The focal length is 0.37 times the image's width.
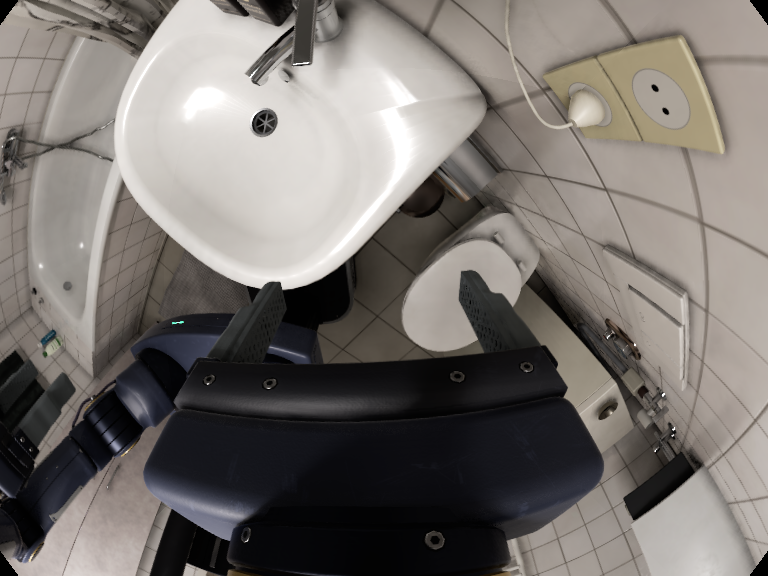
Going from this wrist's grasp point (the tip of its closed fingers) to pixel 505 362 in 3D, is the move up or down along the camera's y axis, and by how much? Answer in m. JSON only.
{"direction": "down", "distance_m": 0.020}

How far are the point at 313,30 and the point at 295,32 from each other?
2.0cm

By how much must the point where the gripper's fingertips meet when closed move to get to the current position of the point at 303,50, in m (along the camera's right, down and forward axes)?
(-0.076, -0.250, 0.047)

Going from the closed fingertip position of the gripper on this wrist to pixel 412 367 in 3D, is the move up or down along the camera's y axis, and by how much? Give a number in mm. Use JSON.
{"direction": "down", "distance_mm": 20}

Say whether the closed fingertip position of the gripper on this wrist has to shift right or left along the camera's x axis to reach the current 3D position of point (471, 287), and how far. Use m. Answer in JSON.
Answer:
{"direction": "right", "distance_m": 0.053}

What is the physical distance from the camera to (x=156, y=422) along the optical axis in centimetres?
39.0

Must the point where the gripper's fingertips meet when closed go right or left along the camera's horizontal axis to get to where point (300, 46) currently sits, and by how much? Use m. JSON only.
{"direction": "left", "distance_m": 0.080}

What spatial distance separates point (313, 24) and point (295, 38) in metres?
0.025

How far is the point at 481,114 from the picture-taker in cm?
34.1

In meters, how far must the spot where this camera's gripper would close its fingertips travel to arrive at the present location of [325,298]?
1.007

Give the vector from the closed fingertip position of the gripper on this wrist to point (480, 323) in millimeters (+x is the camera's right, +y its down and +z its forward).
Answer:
(54, 16, -35)

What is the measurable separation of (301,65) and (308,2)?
0.084 meters

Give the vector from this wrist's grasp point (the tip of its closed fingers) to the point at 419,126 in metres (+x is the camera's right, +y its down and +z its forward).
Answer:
(0.058, -0.230, 0.187)

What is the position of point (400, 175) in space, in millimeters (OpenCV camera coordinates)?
(24, -162, 382)

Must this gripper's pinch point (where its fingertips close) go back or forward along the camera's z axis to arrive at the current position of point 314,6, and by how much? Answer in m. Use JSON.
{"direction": "forward", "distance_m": 0.022}

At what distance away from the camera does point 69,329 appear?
0.855 meters

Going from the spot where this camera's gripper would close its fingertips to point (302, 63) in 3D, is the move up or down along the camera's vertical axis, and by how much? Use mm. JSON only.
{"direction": "up", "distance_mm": 236}

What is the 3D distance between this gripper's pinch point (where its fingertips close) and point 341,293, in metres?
0.985

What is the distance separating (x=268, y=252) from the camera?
1.533 feet

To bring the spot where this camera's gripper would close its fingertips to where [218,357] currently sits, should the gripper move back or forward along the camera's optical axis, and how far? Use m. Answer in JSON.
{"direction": "back", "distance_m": 0.068}
